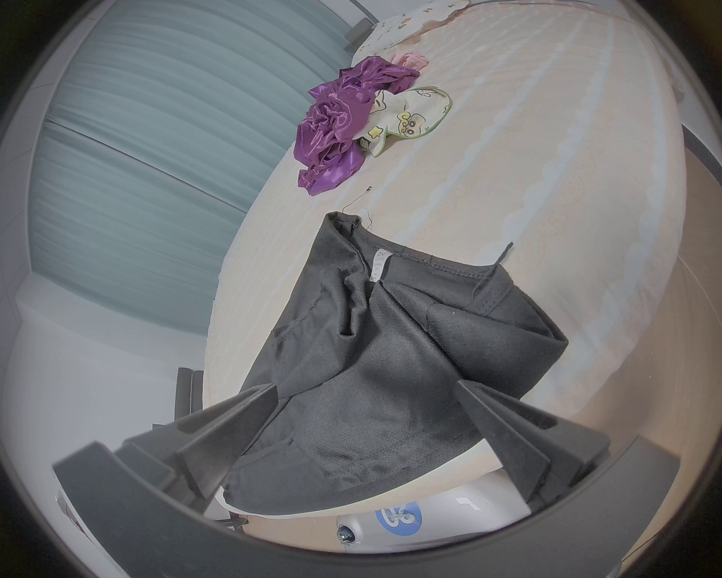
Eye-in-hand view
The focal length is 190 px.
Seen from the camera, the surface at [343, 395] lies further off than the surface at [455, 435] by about 6 centimetres.
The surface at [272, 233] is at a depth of 47 centimetres.
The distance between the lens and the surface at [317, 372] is 16 centimetres.
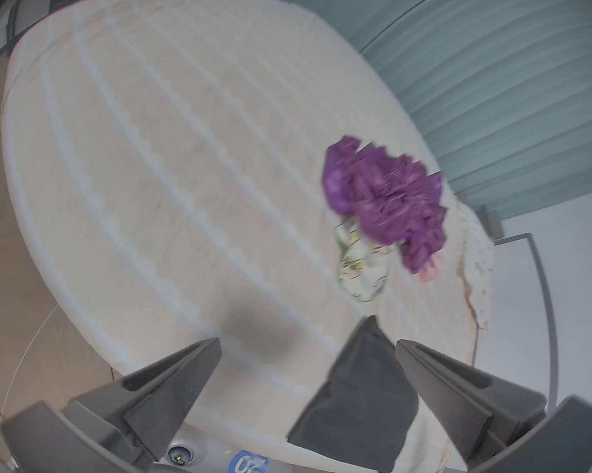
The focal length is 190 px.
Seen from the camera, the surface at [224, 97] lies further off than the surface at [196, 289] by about 8 centimetres.
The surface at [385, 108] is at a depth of 68 centimetres.
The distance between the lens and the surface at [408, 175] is 36 centimetres.
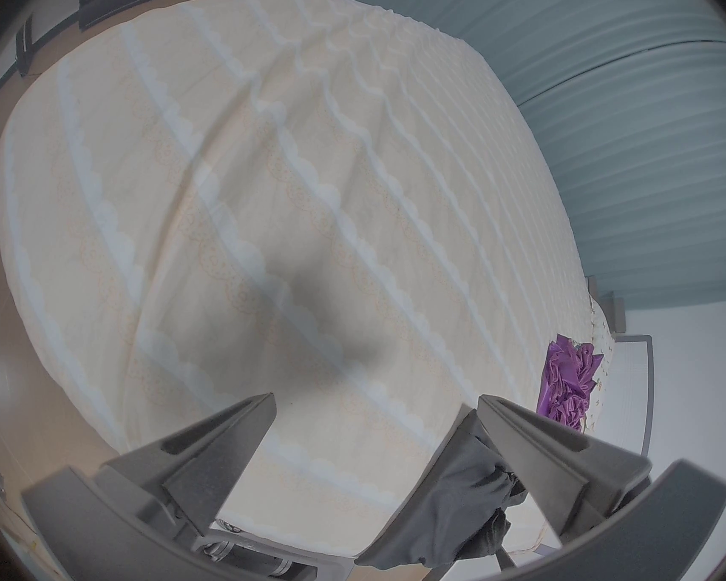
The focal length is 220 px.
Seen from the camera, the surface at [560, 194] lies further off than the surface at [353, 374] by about 85 centimetres.
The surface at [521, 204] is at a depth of 40 centimetres.
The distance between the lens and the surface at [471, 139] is 32 centimetres.
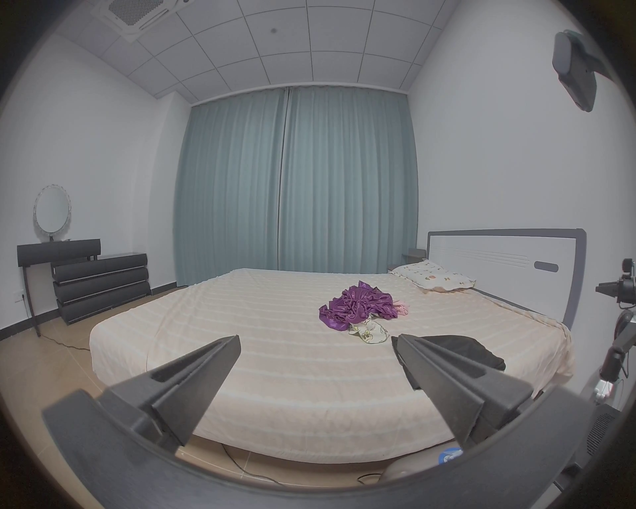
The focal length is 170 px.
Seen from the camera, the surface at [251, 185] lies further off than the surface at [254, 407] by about 168 centimetres.
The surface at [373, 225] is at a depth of 196 centimetres.
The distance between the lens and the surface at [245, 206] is 199 centimetres.
